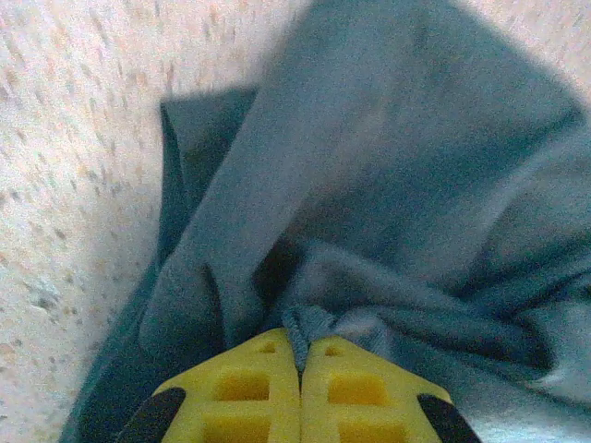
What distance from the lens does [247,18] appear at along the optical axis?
0.457ft

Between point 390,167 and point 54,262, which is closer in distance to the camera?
point 54,262

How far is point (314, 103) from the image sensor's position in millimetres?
114

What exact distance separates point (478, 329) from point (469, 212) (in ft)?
0.131

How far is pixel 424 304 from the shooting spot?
0.119 m

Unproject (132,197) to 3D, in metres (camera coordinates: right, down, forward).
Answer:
(-0.056, -0.008, 0.123)

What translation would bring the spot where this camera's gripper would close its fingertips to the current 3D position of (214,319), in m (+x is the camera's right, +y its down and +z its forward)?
(-0.027, -0.003, 0.020)

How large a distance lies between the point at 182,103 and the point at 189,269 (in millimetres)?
61

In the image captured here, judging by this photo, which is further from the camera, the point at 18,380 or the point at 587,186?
the point at 587,186

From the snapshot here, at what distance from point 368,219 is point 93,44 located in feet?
0.361

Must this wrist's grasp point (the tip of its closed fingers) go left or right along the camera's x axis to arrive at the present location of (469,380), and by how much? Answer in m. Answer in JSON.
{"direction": "right", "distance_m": 0.050}

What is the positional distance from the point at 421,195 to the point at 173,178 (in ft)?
0.296

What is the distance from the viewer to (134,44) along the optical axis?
0.401ft

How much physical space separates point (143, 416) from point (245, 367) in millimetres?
21

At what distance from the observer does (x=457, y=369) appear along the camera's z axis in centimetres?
10.7

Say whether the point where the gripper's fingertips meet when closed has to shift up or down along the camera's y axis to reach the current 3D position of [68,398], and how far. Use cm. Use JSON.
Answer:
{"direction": "down", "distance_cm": 2.4}

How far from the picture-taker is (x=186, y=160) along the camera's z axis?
0.128 metres

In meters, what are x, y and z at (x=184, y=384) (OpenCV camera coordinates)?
(-0.021, 0.030, 0.066)

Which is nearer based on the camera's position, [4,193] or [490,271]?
[4,193]

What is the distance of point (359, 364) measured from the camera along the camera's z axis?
0.073m

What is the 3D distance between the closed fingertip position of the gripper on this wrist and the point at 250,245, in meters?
0.033

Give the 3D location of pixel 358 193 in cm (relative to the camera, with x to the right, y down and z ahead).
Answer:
(2.3, -1.0, 13.3)

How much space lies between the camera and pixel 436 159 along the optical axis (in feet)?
0.443

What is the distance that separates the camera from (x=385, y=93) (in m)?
0.130
